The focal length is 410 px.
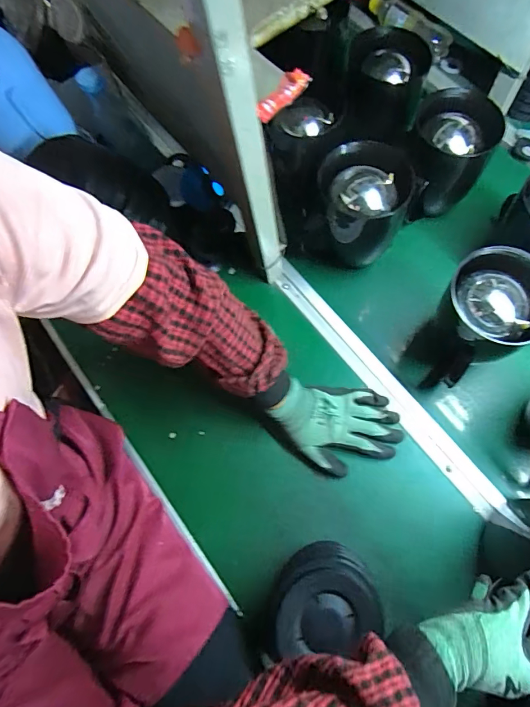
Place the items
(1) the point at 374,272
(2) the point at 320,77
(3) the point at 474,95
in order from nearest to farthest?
(3) the point at 474,95 < (2) the point at 320,77 < (1) the point at 374,272

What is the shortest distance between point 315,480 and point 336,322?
242 millimetres

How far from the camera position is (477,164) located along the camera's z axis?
0.532m

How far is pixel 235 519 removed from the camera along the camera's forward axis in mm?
576

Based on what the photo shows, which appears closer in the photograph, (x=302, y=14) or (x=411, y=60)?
(x=302, y=14)

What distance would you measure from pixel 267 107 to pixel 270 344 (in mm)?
256

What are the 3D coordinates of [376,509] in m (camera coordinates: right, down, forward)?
(0.165, 0.212, 0.562)

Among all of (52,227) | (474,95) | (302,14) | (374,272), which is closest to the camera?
(52,227)

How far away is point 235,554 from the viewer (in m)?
0.556

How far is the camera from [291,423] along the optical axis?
569 mm

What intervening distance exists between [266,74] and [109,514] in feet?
1.702

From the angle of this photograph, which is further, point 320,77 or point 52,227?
point 320,77

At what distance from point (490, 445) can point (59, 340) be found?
2.180 feet

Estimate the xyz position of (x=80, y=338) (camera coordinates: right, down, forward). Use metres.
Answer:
(-0.266, -0.029, 0.678)

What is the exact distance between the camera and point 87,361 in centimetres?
67.2

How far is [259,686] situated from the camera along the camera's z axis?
1.147 ft

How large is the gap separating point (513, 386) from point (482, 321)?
0.188 metres

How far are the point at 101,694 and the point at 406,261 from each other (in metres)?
0.721

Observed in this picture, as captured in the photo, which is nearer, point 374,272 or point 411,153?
point 411,153

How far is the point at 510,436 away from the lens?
564 mm

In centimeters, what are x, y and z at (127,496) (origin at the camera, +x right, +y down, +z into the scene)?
(-15.8, 17.4, 55.7)

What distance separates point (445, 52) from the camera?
2.424ft

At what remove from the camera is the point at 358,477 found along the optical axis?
0.576 metres
